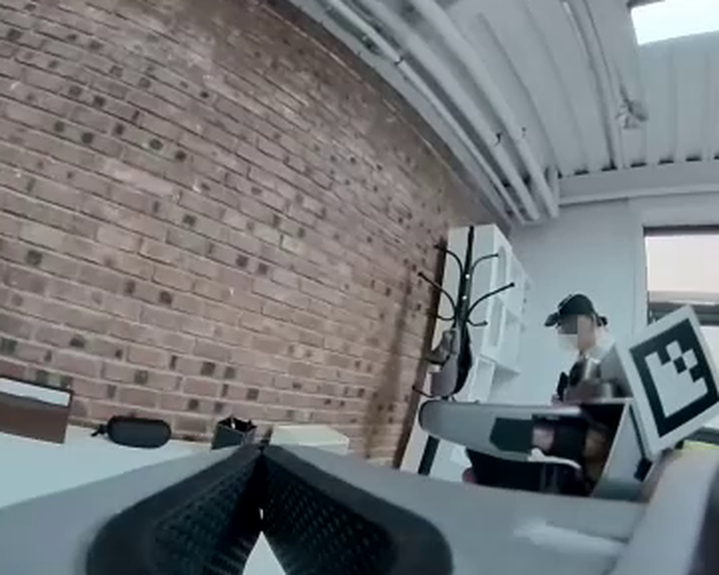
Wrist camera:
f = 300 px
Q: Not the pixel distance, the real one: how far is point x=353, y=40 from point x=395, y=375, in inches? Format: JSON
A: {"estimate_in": 67.3}
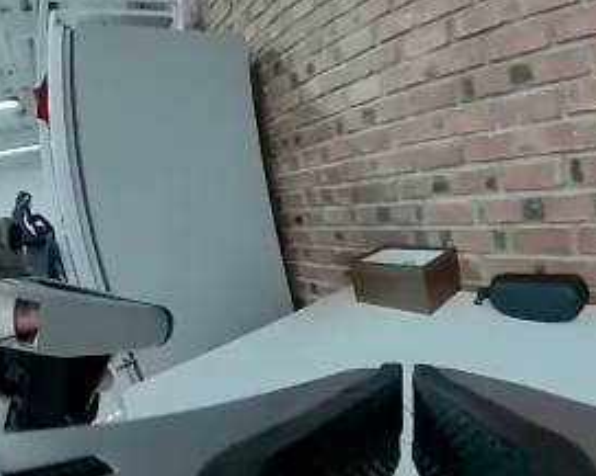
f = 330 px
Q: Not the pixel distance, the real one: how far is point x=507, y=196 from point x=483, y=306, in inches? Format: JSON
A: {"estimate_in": 8.2}
